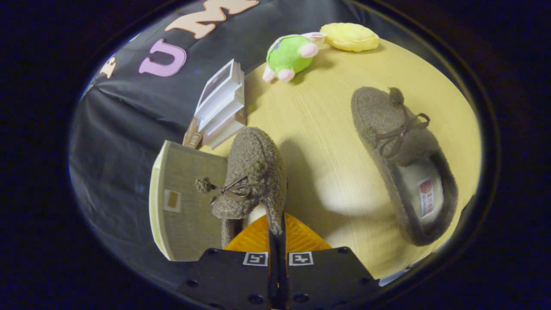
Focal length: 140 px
[request] Do you think the wooden table @ <318, 129> or the white stepped organiser @ <221, 105> is closer to the camera?
(A) the wooden table (B) the white stepped organiser
[reply] (A)
[request] which is deeper the spot at pixel <338, 146> or the spot at pixel <243, 67>
(A) the spot at pixel <243, 67> (B) the spot at pixel <338, 146>
[reply] (A)
[request] How far does the storage box @ <185, 211> lie from the point of view of this shot?
(A) 0.11 m (B) 0.19 m
[reply] (B)
[request] What's the range from the camera to the spot at pixel <167, 156>?
(A) 0.77 m (B) 0.40 m (C) 0.20 m
[reply] (C)
[request] What's the depth of the spot at pixel <333, 175> in this frame?
(A) 0.29 m (B) 0.20 m
[reply] (B)
